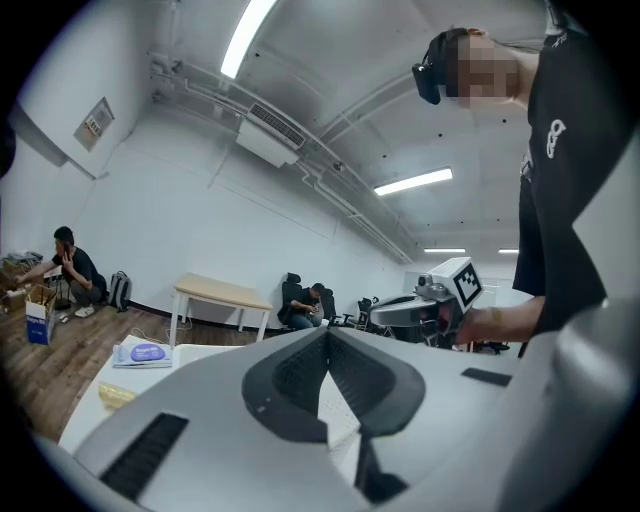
What is the distance between the camera and pixel (370, 275)? Roughly is fine.
around 15 ft

Which of pixel (264, 146) and pixel (449, 250) is at the greater distance from the camera?
pixel (449, 250)

Which is closer to the camera if you compare pixel (264, 209) and pixel (225, 317)?
pixel (225, 317)

How far is pixel (264, 209) away from pixel (449, 250)? Roughly is fine.
around 16 ft

the depth at pixel (247, 324)? Roughly is fine.
around 8 ft

Pixel (247, 324) from pixel (306, 290), distance? Roughly is fine.
around 4 ft

